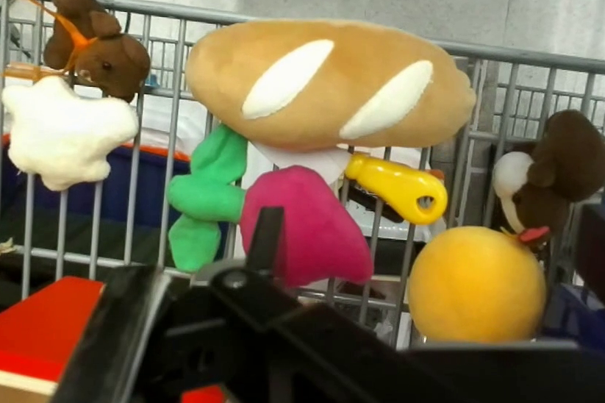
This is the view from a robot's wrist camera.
**Question:** If a tracker's offset is estimated x minus true x (rightward positive), and it put the estimate on the brown plush animal when the truth was the bread-shaped plush, is the offset positive or negative?
**Answer:** positive

**Question:** If a robot planned a grasp for the yellow handle-shaped toy assuming it was the size of the bread-shaped plush, would it overestimate or underestimate the object's width?
**Answer:** overestimate

**Question:** If the arm's fingers were set just wide enough for the yellow handle-shaped toy, would they be too narrow for the bread-shaped plush?
**Answer:** yes

**Question:** If the image were flipped top-to-bottom, would the brown plush animal lie to the left or right of the yellow handle-shaped toy?
**Answer:** right

**Question:** If you cut the photo in half but wanted to keep the yellow handle-shaped toy, which half would you throw away, left or right?
**Answer:** left

**Question:** Which side of the orange-yellow ball, left or right as the camera sees it, would you poke so that it slides closer to the bread-shaped plush?
**Answer:** right

